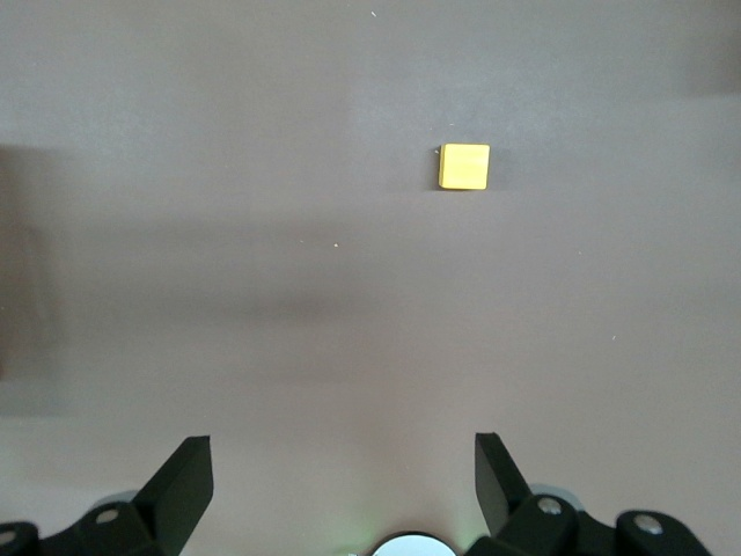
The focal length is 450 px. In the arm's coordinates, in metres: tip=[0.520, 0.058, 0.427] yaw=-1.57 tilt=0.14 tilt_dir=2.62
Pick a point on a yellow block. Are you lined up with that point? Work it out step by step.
Yellow block: pixel (464, 162)
Going straight down, the gripper lands at: (385, 246)
Gap right in the picture ≈ 0.092 m
Gap up in the picture ≈ 0.104 m
Picture right, in the arm's axes = (cos(yaw), sin(yaw)) = (cos(-1.57), sin(-1.57)) = (0.001, -1.000)
Picture up, in the arm's axes = (-sin(yaw), cos(yaw)) = (1.000, 0.001)
Move = gap right × picture right + gap up × picture up = 0.092 × (0.001, -1.000) + 0.104 × (1.000, 0.001) = (0.104, -0.092) m
Goal = tip + move = (0.520, 0.058) + (0.104, -0.092) = (0.624, -0.034) m
Distance to move = √(0.104² + (-0.092)²) = 0.139 m
Lined up (within 0.02 m)? 0.139 ≥ 0.02, so no
